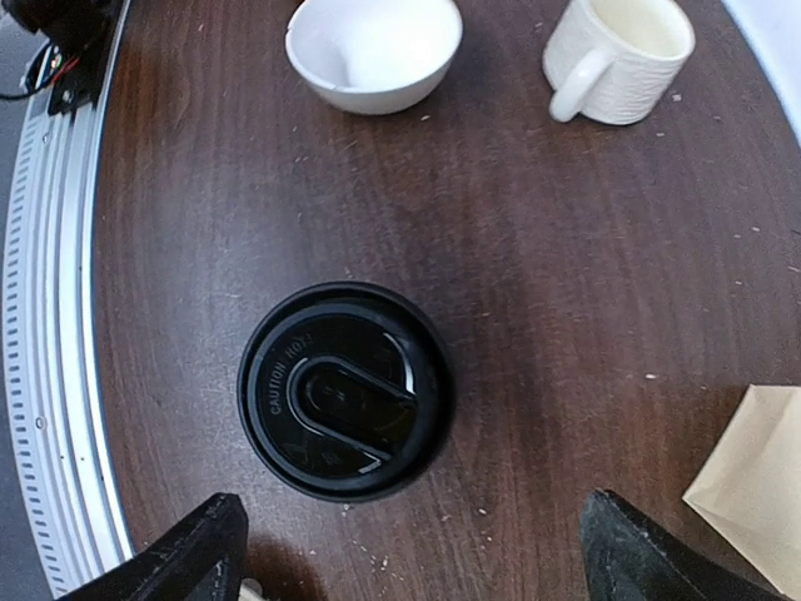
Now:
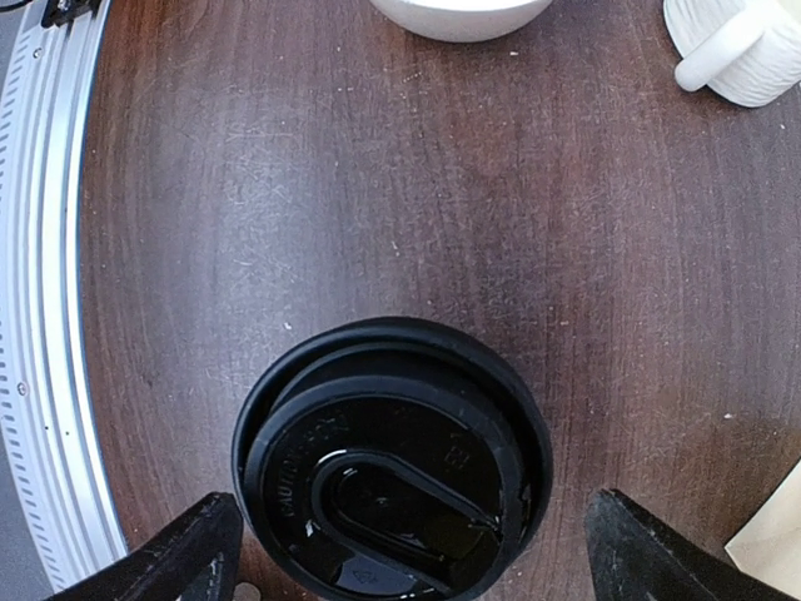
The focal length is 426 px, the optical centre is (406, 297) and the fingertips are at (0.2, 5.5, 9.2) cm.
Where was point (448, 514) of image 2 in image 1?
[384, 400]
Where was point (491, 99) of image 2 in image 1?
[410, 154]
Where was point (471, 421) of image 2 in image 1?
[386, 326]
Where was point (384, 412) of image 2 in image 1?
[334, 328]
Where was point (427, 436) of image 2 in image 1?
[361, 340]
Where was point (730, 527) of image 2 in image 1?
[680, 478]
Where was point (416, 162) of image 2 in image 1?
[358, 207]
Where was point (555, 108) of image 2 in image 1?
[460, 154]
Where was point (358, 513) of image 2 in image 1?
[323, 404]
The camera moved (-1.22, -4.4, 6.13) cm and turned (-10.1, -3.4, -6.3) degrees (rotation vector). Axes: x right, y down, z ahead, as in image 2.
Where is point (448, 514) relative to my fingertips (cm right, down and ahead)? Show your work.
Match in image 1: (384, 400)
Lens distortion: too large to triangulate
Estimated depth ≈ 9.3 cm
Right of the camera ≈ 1.0 cm
Down from the camera ≈ 5.2 cm
Offset = (right, down, depth) − fingertips = (1.0, 5.2, 9.3) − (0.2, 5.5, 9.2) = (0.8, -0.3, 0.1) cm
Between the fingers? yes
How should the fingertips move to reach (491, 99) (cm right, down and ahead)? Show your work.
Match in image 1: (410, 154)
Lens distortion: too large to triangulate
Estimated depth ≈ 20.8 cm
Right of the camera ≈ 4.5 cm
Down from the camera ≈ -10.6 cm
Offset = (right, down, depth) − fingertips = (4.5, -10.6, 20.8) − (0.2, 5.5, 9.2) = (4.3, -16.1, 11.6) cm
Between the fingers? no
